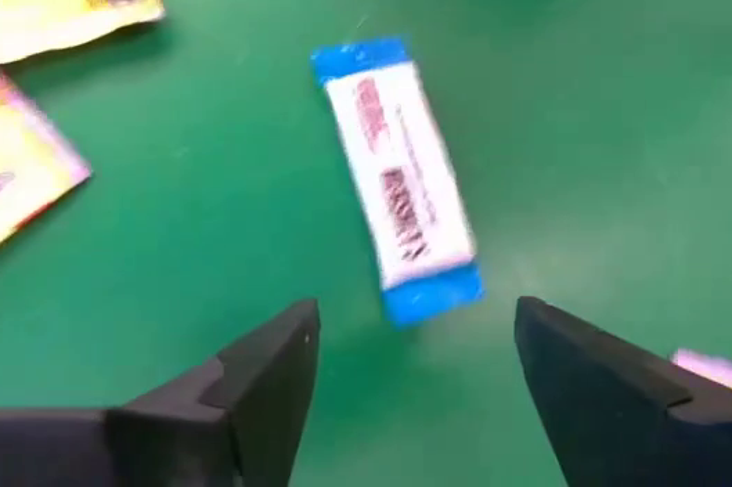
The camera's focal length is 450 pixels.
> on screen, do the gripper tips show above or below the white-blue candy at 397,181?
Below.
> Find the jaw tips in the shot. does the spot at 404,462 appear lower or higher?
Lower.
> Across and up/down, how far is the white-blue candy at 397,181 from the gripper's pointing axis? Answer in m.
Left 0.005m, up 0.023m.
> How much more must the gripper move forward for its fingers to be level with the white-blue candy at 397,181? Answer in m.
Roughly 0.050m.
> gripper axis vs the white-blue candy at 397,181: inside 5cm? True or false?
True
